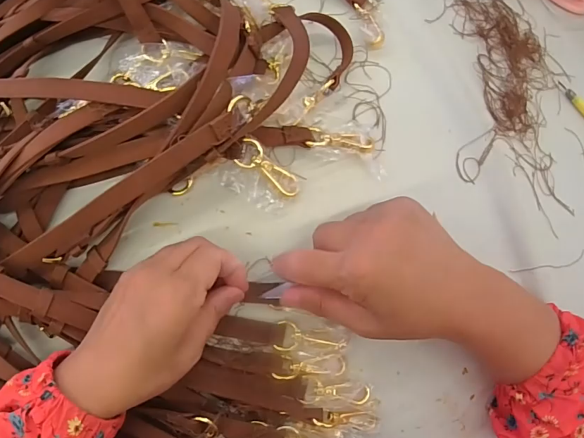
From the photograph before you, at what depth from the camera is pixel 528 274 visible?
13.06 inches

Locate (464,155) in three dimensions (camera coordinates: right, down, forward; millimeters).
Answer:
(148, -57, 346)

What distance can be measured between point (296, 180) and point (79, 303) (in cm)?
18.3

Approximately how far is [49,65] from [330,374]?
362mm

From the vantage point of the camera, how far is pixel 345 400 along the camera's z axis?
0.973 ft

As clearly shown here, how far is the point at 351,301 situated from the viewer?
26.2 cm

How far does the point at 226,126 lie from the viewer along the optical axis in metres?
0.284

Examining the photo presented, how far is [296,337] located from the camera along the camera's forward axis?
30.5 cm

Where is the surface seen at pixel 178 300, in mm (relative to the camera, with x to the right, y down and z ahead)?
(-65, 47, 239)

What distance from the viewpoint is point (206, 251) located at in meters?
0.268

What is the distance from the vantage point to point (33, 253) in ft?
0.893

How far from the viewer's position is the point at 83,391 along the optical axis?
22.5cm

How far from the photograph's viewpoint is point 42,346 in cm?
29.2

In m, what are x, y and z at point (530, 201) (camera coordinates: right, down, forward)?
(0.211, -0.022, 0.339)

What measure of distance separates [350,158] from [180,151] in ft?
0.432

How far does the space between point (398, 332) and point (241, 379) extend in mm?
115

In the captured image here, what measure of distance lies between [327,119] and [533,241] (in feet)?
0.670

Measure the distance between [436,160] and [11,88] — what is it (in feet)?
1.151
